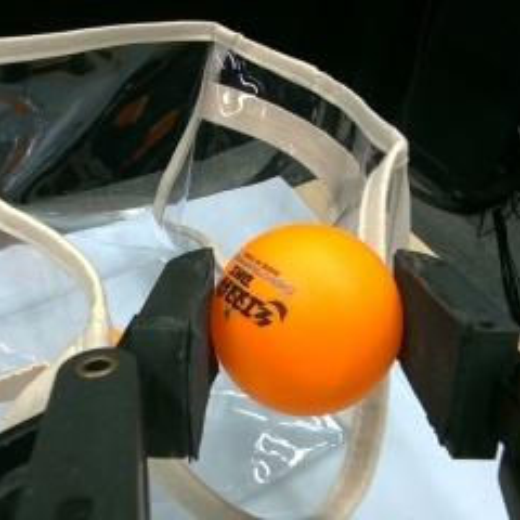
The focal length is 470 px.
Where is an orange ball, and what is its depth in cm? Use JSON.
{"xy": [306, 319], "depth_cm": 8.5}
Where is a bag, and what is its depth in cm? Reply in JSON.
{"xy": [37, 161], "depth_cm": 27.4}
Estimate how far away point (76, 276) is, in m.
0.154
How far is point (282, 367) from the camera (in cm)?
8.5
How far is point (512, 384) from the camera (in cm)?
7.3
